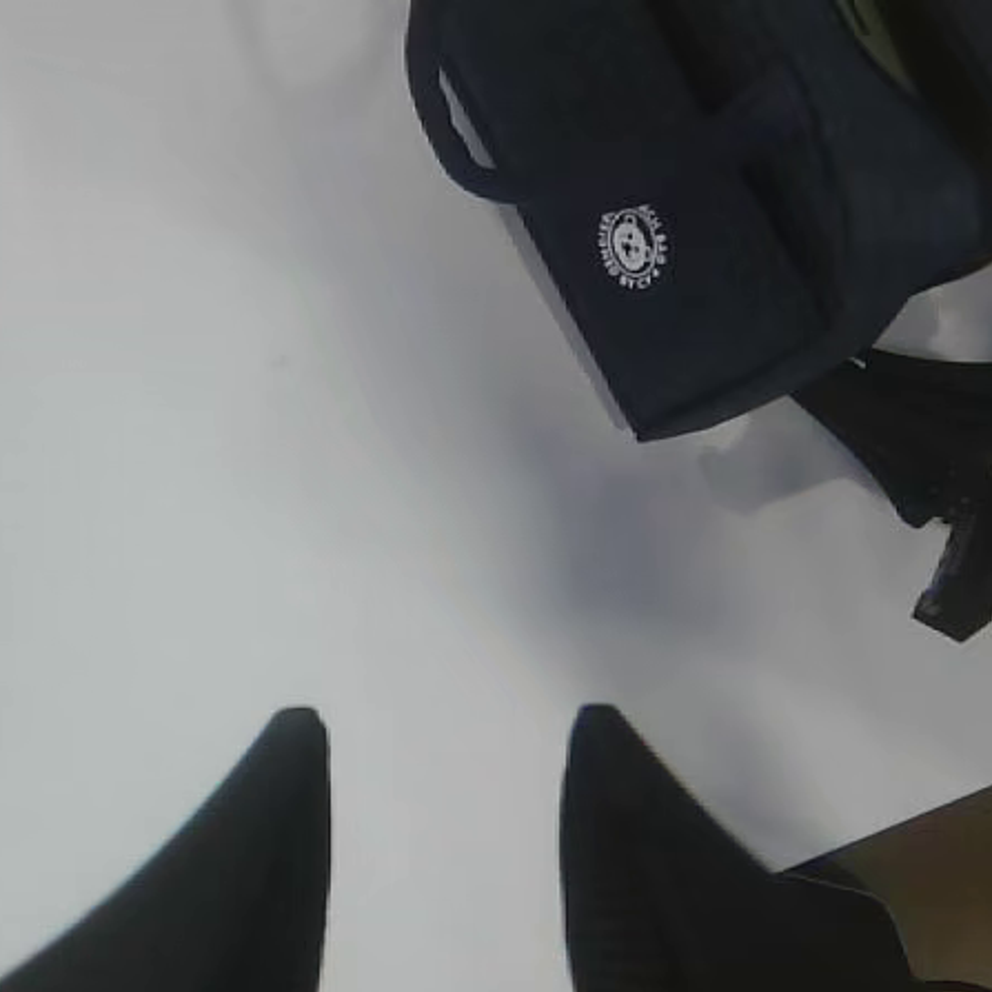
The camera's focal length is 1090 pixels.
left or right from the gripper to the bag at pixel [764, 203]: right
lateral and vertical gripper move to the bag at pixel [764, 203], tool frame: 10.4 centimetres to the right; 3.7 centimetres up
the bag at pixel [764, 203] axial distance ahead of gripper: 26.7 centimetres
